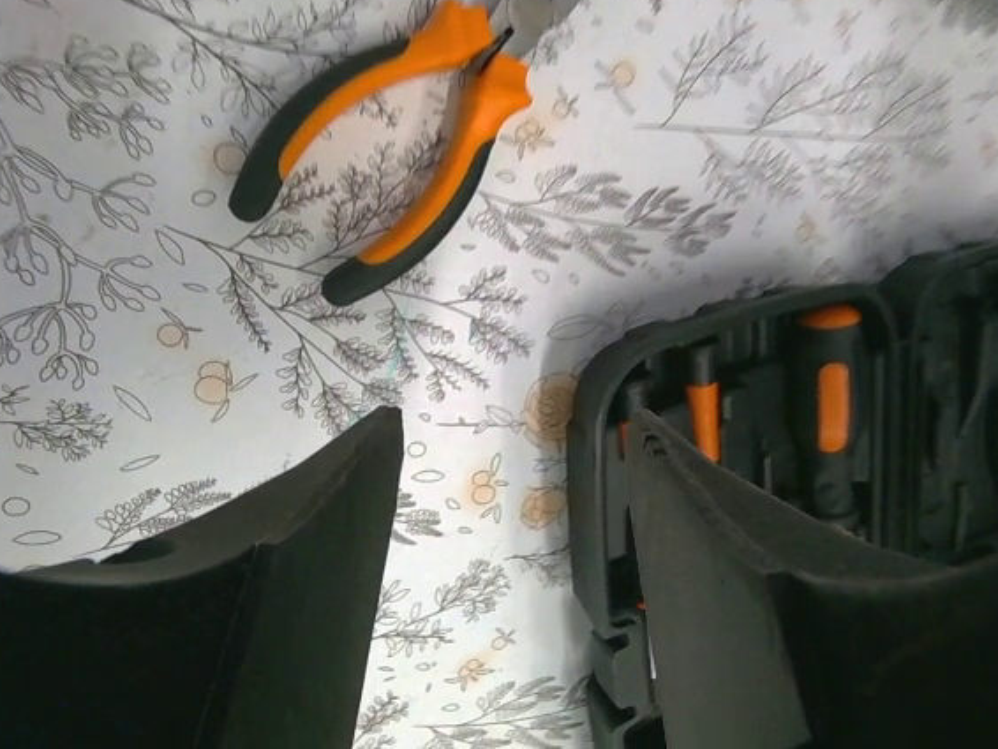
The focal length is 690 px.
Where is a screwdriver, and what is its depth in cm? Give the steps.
Pixel: (827, 369)
Edges: (792, 415), (863, 415)
Size in pixels = 863 - 792 = 71 px
Actual size ≈ 2.8 cm
Distance = focal length × actual size / size in pixels = 690 × 2.8 / 71 = 27.2 cm
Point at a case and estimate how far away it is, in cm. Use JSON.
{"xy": [908, 406], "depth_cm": 28.8}
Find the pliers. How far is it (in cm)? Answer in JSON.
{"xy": [485, 44], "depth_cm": 20.3}
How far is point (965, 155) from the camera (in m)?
0.32
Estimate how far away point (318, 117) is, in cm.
18.9
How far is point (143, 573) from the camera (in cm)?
6.2
